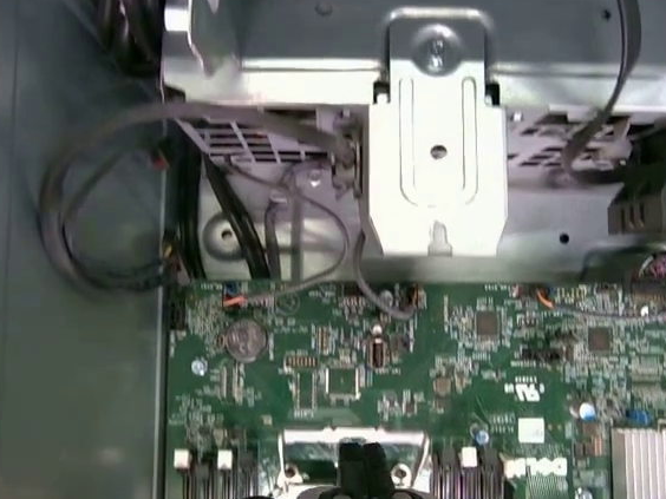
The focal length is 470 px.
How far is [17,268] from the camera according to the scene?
0.12m

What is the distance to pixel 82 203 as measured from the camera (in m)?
0.14

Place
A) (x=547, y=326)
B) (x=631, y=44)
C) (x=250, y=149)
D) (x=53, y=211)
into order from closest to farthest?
(x=53, y=211) → (x=631, y=44) → (x=250, y=149) → (x=547, y=326)

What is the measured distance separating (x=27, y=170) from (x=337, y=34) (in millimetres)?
107

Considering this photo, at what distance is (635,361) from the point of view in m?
0.24

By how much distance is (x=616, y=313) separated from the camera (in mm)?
243

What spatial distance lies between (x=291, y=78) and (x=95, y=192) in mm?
79

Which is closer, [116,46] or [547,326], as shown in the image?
[116,46]

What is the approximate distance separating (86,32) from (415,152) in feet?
0.38

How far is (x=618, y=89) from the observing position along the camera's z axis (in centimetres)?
15.5

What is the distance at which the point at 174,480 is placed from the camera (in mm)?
227

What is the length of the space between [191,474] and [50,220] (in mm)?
154

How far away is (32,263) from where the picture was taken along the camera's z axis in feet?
0.41

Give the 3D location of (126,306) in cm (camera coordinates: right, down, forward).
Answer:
(-8.6, 2.4, 19.1)

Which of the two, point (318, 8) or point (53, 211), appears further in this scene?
point (318, 8)

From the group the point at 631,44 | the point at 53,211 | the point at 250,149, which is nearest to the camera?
the point at 53,211

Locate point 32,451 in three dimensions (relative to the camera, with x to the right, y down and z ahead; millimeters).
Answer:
(-84, 57, 127)

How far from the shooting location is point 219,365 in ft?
0.77

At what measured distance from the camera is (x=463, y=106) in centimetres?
16.2

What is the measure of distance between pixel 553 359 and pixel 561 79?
0.13 metres

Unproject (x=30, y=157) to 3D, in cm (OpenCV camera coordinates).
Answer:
(-8.0, -2.4, 12.1)

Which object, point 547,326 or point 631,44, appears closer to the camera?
point 631,44
